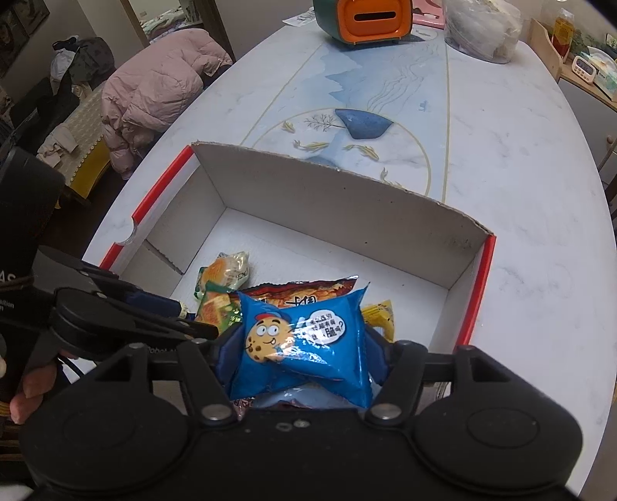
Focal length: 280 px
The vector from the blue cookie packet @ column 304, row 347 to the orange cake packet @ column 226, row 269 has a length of 15.8 cm.
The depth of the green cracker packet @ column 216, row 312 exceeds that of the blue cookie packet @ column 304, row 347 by 11.3 cm.
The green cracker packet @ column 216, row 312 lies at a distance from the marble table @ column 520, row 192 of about 38.7 cm.
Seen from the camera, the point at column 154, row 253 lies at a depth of 26.2 cm.
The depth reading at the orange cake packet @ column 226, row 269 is 26.0 cm.
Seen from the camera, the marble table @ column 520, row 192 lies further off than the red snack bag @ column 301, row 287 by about 8.1 cm.
